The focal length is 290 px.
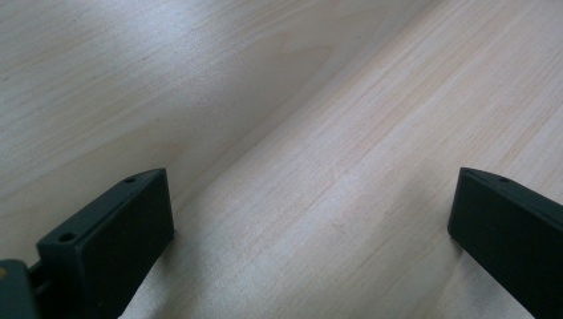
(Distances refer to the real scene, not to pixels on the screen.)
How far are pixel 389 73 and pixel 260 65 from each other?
0.215ft

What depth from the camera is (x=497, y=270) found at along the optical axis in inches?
3.10

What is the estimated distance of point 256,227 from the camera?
0.12 m

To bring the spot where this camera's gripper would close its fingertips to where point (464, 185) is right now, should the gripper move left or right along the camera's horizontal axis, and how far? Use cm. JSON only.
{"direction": "right", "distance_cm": 4.6}

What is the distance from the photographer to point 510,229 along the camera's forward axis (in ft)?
0.24

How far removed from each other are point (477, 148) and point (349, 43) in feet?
0.27

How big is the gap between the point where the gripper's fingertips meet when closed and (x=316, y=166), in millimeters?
17

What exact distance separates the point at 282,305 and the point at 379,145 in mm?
80

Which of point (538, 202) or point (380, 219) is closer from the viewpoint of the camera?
point (538, 202)

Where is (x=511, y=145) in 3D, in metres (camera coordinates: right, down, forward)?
(0.109, -0.006, 0.134)

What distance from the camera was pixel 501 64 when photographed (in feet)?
0.49

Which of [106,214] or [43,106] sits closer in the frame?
[106,214]

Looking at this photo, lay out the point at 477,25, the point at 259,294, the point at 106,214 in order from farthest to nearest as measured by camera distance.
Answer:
1. the point at 477,25
2. the point at 259,294
3. the point at 106,214

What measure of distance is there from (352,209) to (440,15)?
0.406 ft

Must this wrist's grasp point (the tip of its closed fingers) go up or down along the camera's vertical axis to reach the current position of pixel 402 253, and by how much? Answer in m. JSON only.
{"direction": "down", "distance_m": 0.032}

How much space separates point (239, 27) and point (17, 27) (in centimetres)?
11.5

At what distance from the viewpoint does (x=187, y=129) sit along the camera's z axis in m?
0.13

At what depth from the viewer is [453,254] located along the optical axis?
11.7 cm

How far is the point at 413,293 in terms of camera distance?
0.11 m

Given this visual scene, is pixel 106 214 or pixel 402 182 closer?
pixel 106 214

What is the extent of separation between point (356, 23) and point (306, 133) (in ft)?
0.24

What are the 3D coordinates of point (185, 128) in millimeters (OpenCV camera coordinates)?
(-44, -14, 133)

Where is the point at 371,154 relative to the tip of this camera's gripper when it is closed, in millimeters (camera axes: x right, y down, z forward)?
(31, -9, 18)

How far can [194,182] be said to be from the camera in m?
0.12

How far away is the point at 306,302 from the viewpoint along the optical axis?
10.9cm

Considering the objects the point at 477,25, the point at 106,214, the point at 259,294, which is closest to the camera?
the point at 106,214

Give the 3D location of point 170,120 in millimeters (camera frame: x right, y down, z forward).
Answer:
(-51, -18, 134)
